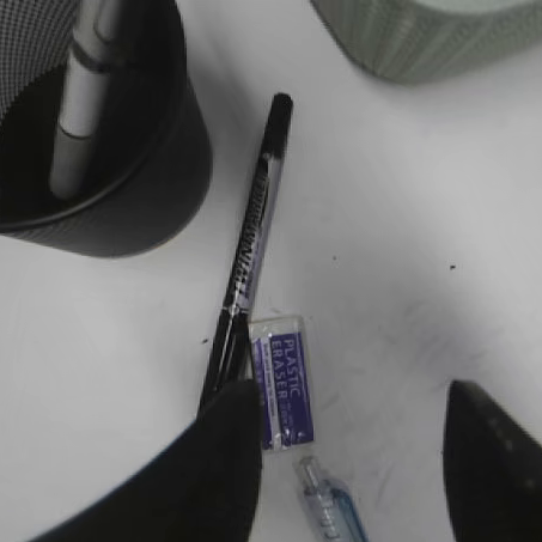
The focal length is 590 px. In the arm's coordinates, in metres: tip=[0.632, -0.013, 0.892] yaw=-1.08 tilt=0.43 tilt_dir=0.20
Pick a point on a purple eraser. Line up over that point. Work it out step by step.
Purple eraser: pixel (282, 381)
Where the gripper would land: (310, 366)
Error right in the image: about -0.010 m
Error up in the image: about -0.005 m
Image right, in the arm's axes = (cos(yaw), sin(yaw)) = (cos(-1.08), sin(-1.08)) = (0.471, -0.882)
Image up, in the arm's axes = (-sin(yaw), cos(yaw)) = (0.882, 0.471)
Move = error right * image right + error up * image up = -0.010 * (0.471, -0.882) + (-0.005) * (0.882, 0.471) = (-0.009, 0.006) m
Goal = tip + move = (0.632, -0.013) + (-0.009, 0.006) = (0.623, -0.007) m
Distance to move = sqrt((-0.009)^2 + 0.006^2) = 0.011 m
Lined up already (within 0.02 m)? 0.011 < 0.02, so yes
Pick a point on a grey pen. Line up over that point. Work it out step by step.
Grey pen: pixel (78, 108)
Where the gripper would land: (310, 366)
Error right in the image: about -0.070 m
Error up in the image: about 0.079 m
Image right, in the arm's axes = (cos(yaw), sin(yaw)) = (cos(-1.08), sin(-1.08)) = (0.471, -0.882)
Image up, in the arm's axes = (-sin(yaw), cos(yaw)) = (0.882, 0.471)
Move = error right * image right + error up * image up = -0.070 * (0.471, -0.882) + 0.079 * (0.882, 0.471) = (0.037, 0.099) m
Goal = tip + move = (0.632, -0.013) + (0.037, 0.099) = (0.669, 0.086) m
Distance to move = sqrt(0.037^2 + 0.099^2) = 0.106 m
Lined up already (within 0.02 m)? 0.106 >= 0.02, so no
